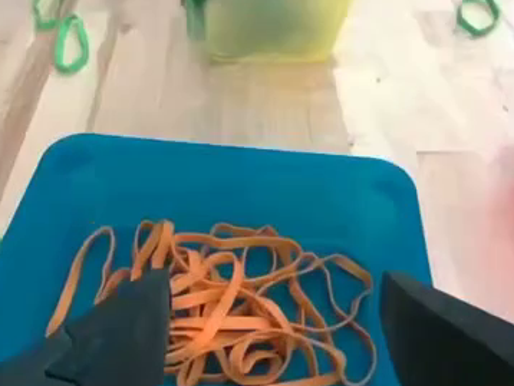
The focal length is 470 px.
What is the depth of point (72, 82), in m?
0.375
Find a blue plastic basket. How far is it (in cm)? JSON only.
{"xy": [336, 201], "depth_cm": 25.5}
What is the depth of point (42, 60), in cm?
39.2
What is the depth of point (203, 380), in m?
0.224
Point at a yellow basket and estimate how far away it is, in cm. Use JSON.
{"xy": [266, 25], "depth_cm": 36.4}
